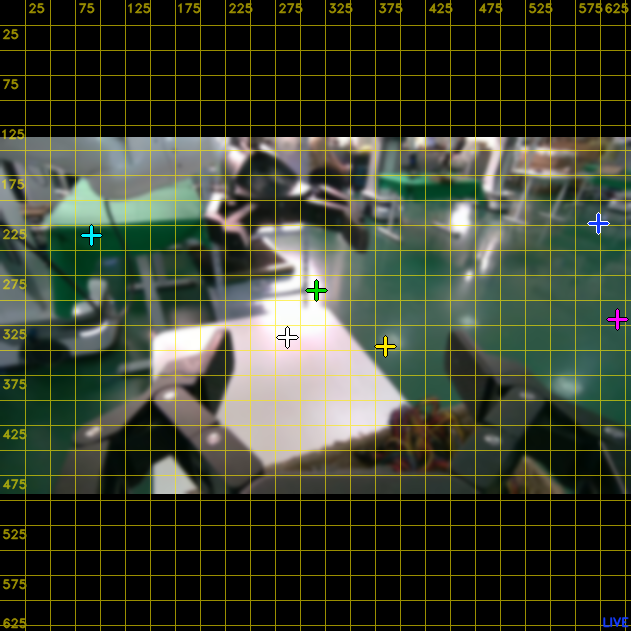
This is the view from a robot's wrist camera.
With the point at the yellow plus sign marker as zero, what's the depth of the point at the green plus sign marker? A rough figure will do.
Around 2 ft.
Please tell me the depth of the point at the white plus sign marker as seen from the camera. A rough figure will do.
Around 3 ft.
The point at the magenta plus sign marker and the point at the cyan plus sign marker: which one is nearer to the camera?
The point at the cyan plus sign marker.
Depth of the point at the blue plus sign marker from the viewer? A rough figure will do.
Around 16 ft.
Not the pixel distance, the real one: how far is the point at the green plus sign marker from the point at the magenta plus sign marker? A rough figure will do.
Around 8 ft.
